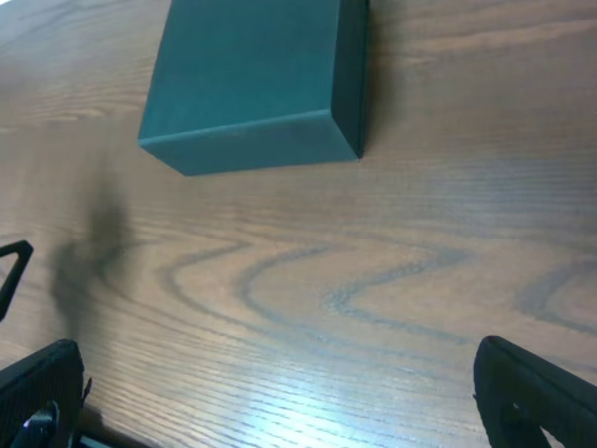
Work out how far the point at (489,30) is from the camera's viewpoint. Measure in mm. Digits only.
357
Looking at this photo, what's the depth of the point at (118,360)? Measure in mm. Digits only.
417
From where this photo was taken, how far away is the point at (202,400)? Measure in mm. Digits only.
364
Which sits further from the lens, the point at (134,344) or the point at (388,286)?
point at (134,344)
